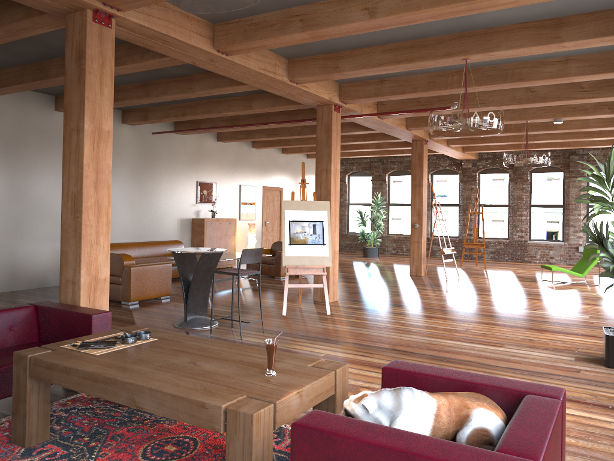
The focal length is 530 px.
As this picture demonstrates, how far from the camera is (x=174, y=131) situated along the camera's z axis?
1108cm

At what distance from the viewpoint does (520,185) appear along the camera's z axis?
15.5 m

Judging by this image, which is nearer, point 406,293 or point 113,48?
point 113,48

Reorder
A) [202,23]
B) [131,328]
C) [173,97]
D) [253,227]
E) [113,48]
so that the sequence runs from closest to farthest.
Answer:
[131,328] < [113,48] < [202,23] < [173,97] < [253,227]

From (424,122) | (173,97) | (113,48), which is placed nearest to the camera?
(113,48)

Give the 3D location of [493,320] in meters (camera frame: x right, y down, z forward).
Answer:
(2.49, 1.53, 7.07)

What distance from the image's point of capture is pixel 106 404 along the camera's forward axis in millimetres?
3740

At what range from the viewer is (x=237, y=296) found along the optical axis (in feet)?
28.5

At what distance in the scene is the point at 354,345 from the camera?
18.5 ft

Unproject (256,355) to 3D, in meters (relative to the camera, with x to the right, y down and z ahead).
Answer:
(-0.29, 0.88, 3.13)

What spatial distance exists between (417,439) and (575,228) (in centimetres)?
1468

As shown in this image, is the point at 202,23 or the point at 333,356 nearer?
the point at 333,356

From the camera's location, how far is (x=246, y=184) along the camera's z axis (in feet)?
46.9

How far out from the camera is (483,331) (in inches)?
254

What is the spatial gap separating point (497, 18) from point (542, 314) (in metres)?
4.36

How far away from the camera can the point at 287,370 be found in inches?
112

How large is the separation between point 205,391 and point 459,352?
11.9 feet

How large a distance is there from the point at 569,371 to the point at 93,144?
15.3 ft

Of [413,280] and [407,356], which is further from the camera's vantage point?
[413,280]

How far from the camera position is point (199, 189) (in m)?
12.7

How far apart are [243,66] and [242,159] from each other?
805cm

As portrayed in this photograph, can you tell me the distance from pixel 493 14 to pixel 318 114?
3.57m

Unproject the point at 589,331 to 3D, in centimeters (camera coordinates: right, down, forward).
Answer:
(348, 154, 655)
